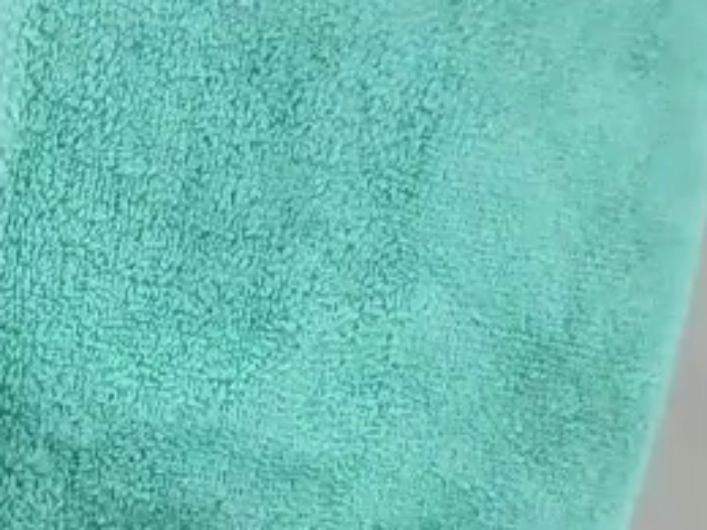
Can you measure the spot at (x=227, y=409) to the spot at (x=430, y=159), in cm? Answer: 6.4 centimeters.
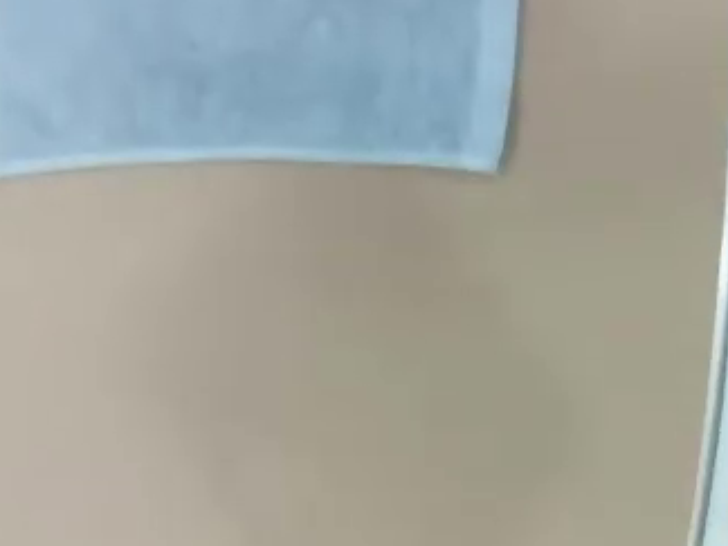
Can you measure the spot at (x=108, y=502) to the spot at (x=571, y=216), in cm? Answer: 32.3 centimeters.
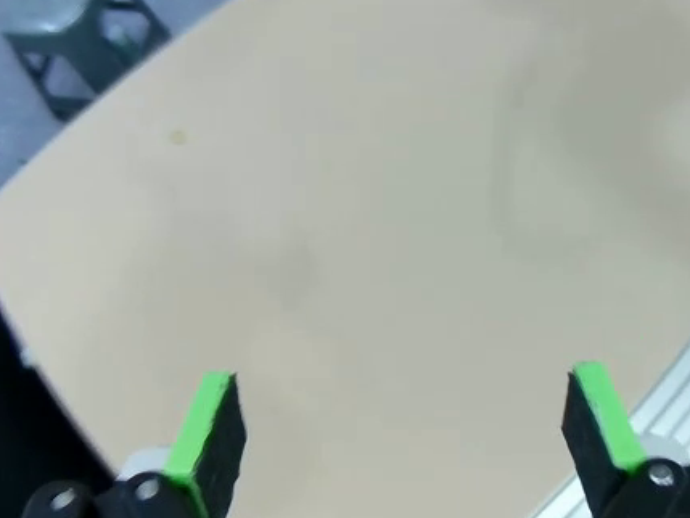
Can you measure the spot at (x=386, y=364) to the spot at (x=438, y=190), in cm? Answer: 17.0 centimeters.
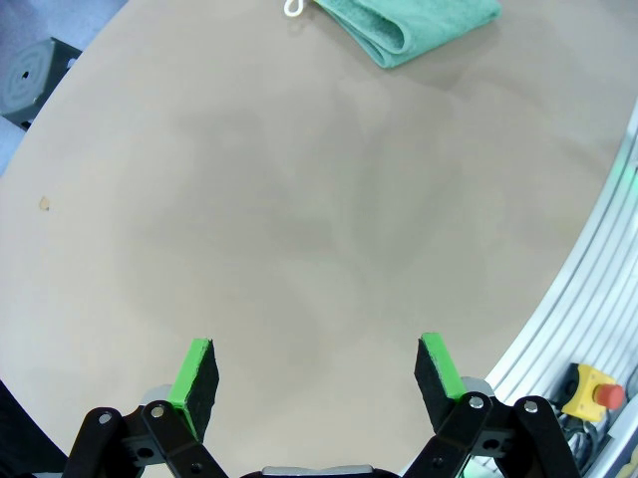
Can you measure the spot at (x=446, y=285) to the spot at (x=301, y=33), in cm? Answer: 29.4 centimeters.
